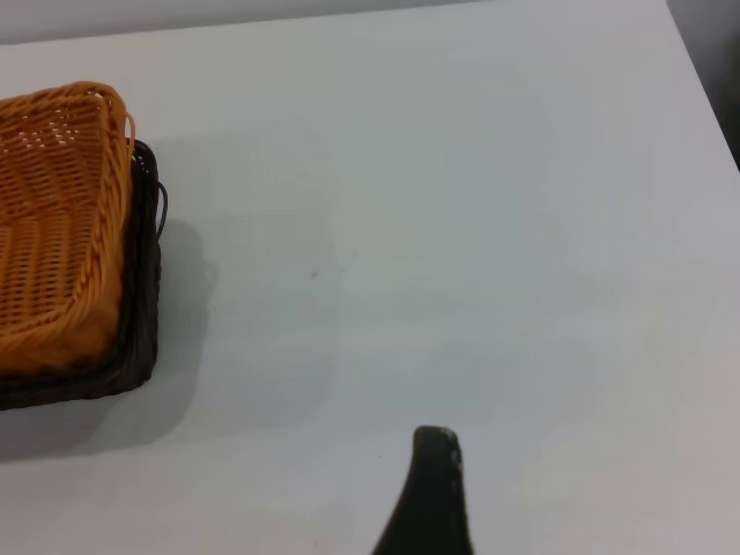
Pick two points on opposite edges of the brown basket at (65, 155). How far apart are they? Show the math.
Physical span ~ 19.3 cm
Edge pixels: (65, 87), (65, 365)
Span in the image = 365 - 87 = 278 px
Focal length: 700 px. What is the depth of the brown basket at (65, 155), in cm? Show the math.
Depth = focal length * physical span / span in the image = 700 * 19.3 / 278 = 48.6 cm
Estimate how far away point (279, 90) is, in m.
0.689
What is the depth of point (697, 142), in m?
0.606
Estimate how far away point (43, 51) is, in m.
0.758
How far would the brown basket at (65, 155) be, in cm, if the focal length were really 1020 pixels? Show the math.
Depth = focal length * physical span / span in the image = 1020 * 19.3 / 278 = 70.8 cm
